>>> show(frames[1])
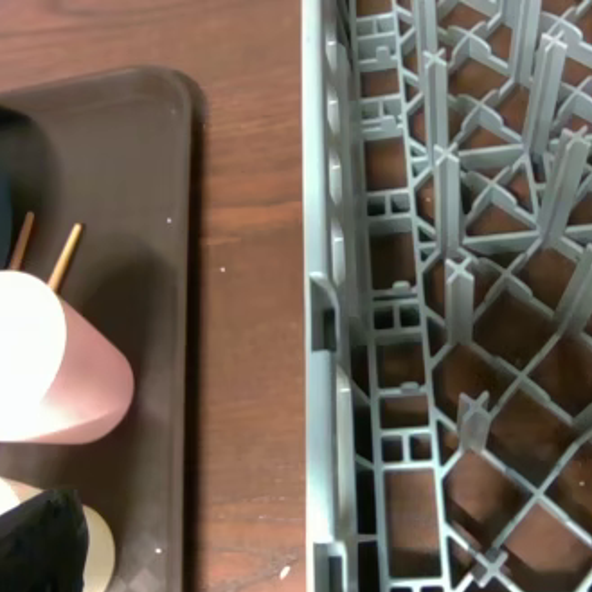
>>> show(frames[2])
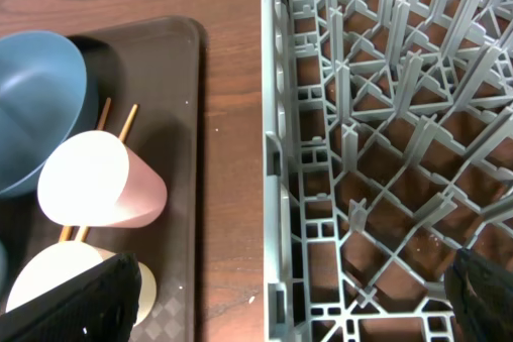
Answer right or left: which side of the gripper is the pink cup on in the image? left
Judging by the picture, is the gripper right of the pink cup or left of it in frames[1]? right
